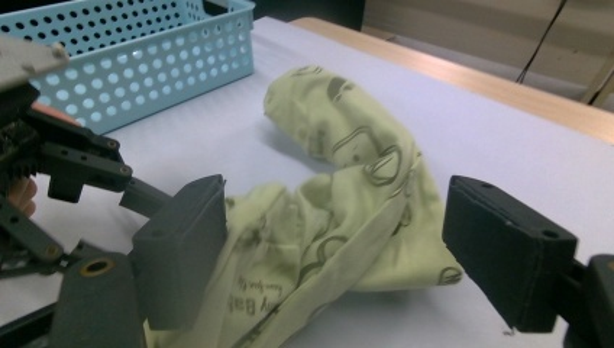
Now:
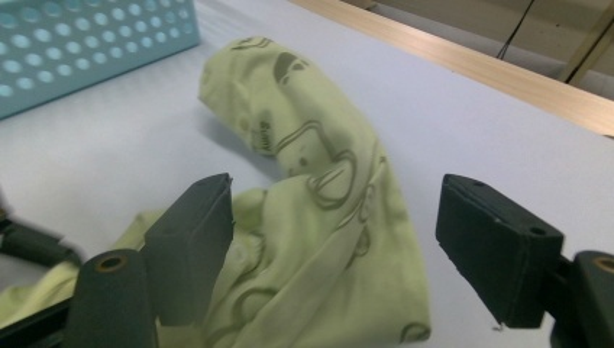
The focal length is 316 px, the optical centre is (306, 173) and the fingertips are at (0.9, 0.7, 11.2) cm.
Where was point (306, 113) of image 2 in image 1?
[357, 122]
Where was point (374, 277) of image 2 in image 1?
[416, 240]
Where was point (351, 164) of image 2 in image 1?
[398, 153]
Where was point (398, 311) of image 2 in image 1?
[437, 258]
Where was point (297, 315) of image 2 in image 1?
[362, 257]
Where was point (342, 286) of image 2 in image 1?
[392, 245]
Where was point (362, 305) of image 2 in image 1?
[408, 258]
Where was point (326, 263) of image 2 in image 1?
[383, 220]
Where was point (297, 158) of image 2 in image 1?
[351, 156]
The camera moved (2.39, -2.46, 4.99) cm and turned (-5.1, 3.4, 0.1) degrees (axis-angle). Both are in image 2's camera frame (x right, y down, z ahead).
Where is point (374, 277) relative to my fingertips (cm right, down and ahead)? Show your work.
Match in image 1: (416, 240)
Lens distortion: small
Without the rotation = (416, 240) rotated by (5.1, -3.4, -0.1) degrees = (394, 210)
Shift in y = 210 - 277 = -67 px
Pixels from centre = 210 - 173 = 37 px
Depth = (focal length × move down - pixels from centre × move ahead) / shift = (316 × (-2.46) - 37 × 4.99) / (-67) = (-777.36 - 184.63) / (-67) = -961.99 / (-67) = 14.4 cm
Right of the camera = (x - centre x) × depth / focal length = (374 - 306) × 14.4 / 316 = 3.1 cm
Down from the camera = (y - centre y) × depth / focal length = (277 - 173) × 14.4 / 316 = 4.7 cm
From the fingertips = (right, down, depth) - fingertips = (3.1, 4.7, 14.4) - (0.9, 0.7, 11.2) = (2.2, 4.0, 3.2) cm
Between the fingers? no
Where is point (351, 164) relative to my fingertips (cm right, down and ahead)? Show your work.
Match in image 1: (398, 153)
Lens distortion: small
Without the rotation = (398, 153) rotated by (5.1, -3.4, -0.1) degrees = (379, 125)
Shift in y = 125 - 164 = -39 px
Pixels from centre = 125 - 173 = -48 px
Depth = (focal length × move down - pixels from centre × move ahead) / shift = (316 × (-2.46) - (-48) × 4.99) / (-39) = (-777.36 - (-239.52)) / (-39) = -537.84 / (-39) = 13.8 cm
Right of the camera = (x - centre x) × depth / focal length = (351 - 306) × 13.8 / 316 = 2.0 cm
Down from the camera = (y - centre y) × depth / focal length = (164 - 173) × 13.8 / 316 = -0.4 cm
From the fingertips = (right, down, depth) - fingertips = (2.0, -0.4, 13.8) - (0.9, 0.7, 11.2) = (1.1, -1.1, 2.6) cm
Between the fingers? no
